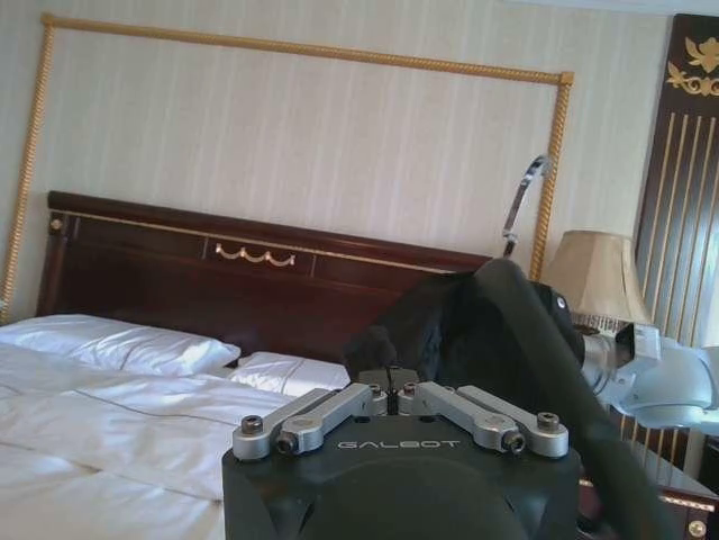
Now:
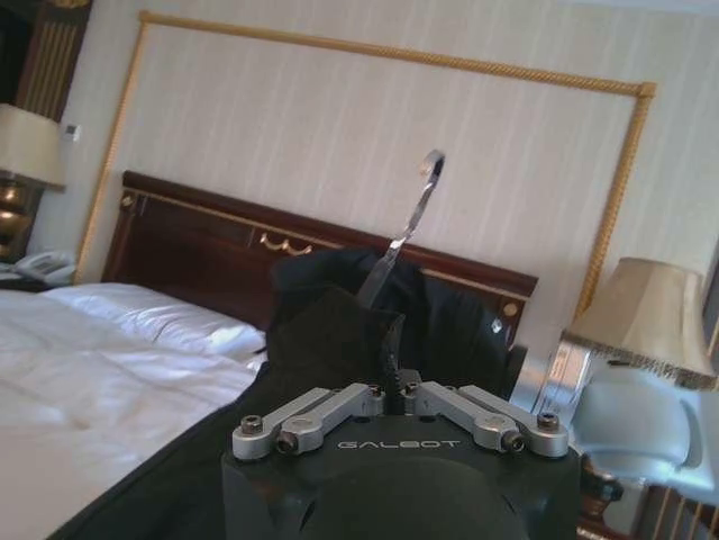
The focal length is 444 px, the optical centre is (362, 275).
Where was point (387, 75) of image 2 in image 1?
[325, 75]
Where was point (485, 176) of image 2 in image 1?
[433, 166]
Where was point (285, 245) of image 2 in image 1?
[243, 253]
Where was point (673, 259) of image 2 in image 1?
[604, 227]
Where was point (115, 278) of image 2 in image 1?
[52, 310]
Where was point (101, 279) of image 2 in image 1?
[37, 313]
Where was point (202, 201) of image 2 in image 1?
[145, 217]
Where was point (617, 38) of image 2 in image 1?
[535, 32]
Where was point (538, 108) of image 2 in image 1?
[473, 99]
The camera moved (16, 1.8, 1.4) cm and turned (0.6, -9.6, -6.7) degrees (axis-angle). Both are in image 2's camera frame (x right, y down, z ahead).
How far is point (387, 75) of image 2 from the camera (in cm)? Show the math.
In image 1: (325, 75)
Lens distortion: small
With the camera's turn undone = (325, 75) rotated by (-0.6, 9.6, 6.7) degrees = (423, 81)
Parallax in x = 423 - 387 = 36 px
Pixels from centre = 423 - 362 = 61 px
Depth = (focal length * move right - pixels from centre * move ahead) / parallax = (444 * 16 - 61 * 1.4) / 36 = (7104 - 85.4) / 36 = 7018.6 / 36 = 195.0 cm
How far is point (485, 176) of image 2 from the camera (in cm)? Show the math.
In image 1: (433, 166)
Lens distortion: small
With the camera's turn undone = (433, 166) rotated by (-0.6, 9.6, 6.7) degrees = (524, 180)
Parallax in x = 524 - 485 = 39 px
Pixels from centre = 524 - 362 = 162 px
Depth = (focal length * move right - pixels from centre * move ahead) / parallax = (444 * 16 - 162 * 1.4) / 39 = (7104 - 226.8) / 39 = 6877.2 / 39 = 176.3 cm
